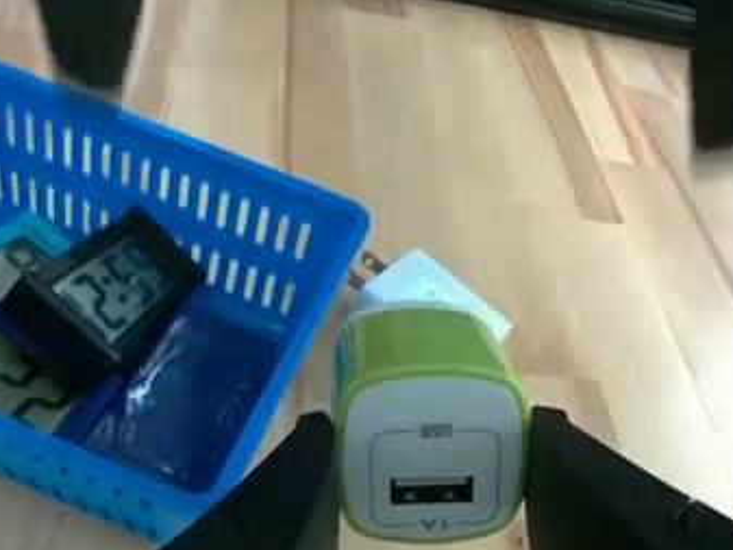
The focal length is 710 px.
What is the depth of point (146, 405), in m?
0.204
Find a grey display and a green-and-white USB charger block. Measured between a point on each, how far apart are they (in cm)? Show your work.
Grey display: at (118, 281), depth ≈ 21.6 cm
Green-and-white USB charger block: at (431, 446), depth ≈ 10.2 cm
Offset in the image plane ≈ 9.3 cm
Depth offset = 21.6 - 10.2 = 11.4 cm
Total distance = sqrt(offset in the image plane^2 + depth offset^2) = sqrt(9.3^2 + 11.4^2) = 14.7 cm
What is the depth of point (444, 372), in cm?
9.9
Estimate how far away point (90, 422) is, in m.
0.197
